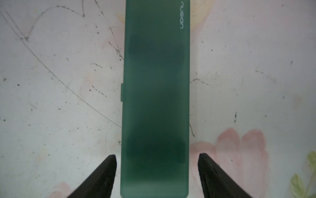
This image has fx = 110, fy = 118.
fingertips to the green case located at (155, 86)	6cm.
